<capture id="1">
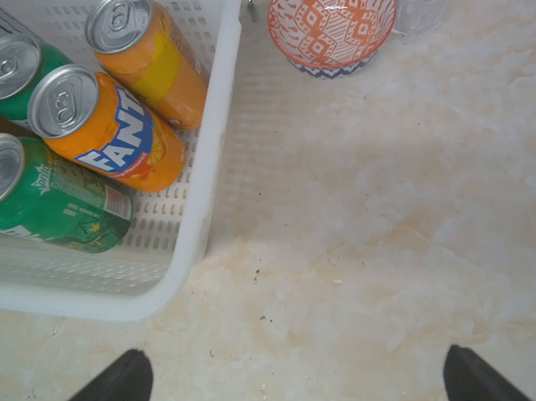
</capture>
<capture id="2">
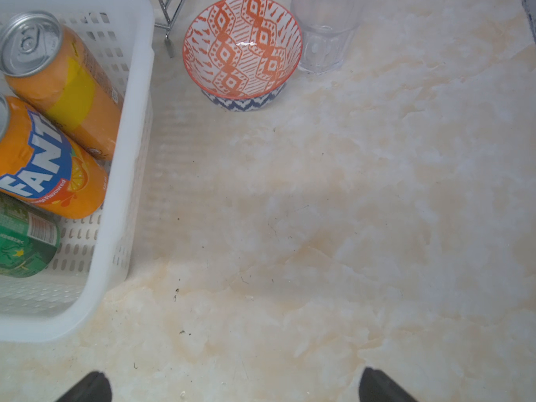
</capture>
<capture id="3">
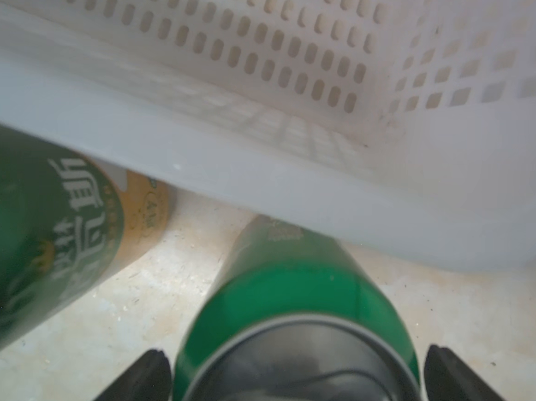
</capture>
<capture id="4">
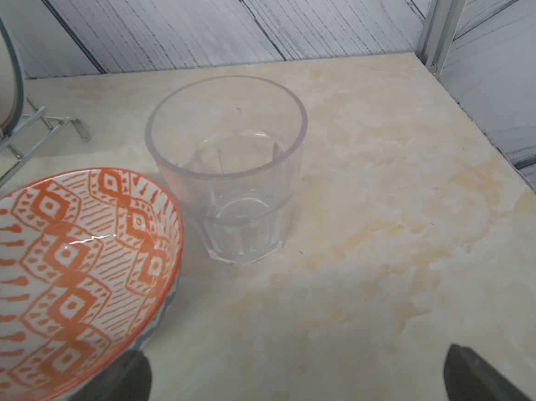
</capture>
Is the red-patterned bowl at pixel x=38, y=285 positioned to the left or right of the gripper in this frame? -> left
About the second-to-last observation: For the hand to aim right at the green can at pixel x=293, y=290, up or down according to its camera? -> up
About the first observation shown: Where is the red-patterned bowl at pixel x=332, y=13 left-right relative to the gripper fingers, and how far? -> 3.2 centimeters to the right
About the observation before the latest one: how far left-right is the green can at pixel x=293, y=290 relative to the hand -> 0.2 centimeters to the left
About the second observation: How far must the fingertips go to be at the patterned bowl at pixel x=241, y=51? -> around 30.6 centimeters
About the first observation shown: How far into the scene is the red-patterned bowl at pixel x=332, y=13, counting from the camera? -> around 32.7 centimeters
